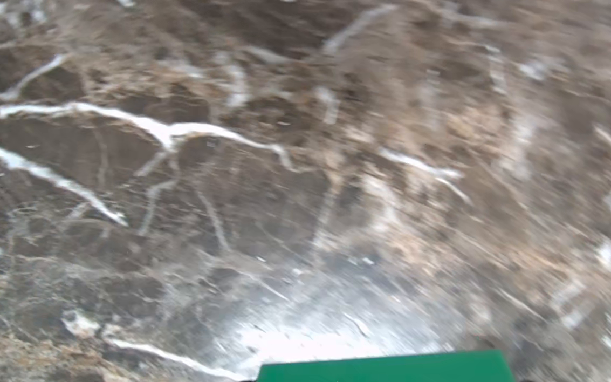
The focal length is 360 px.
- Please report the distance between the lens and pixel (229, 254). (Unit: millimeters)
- 205 mm.
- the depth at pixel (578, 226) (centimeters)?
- 19.4 cm.
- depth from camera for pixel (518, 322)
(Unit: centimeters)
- 20.5 cm.
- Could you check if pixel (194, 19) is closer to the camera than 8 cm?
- No.
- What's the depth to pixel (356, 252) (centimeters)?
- 20.2 cm.
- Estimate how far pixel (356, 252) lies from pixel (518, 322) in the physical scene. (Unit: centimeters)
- 11.4 cm.
